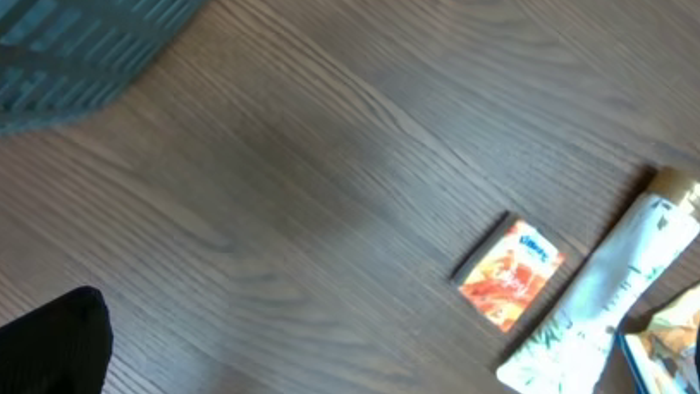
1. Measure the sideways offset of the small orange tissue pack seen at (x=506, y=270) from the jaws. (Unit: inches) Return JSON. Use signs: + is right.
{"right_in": 3.3}
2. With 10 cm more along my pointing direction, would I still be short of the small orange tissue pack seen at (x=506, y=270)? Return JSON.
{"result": true}
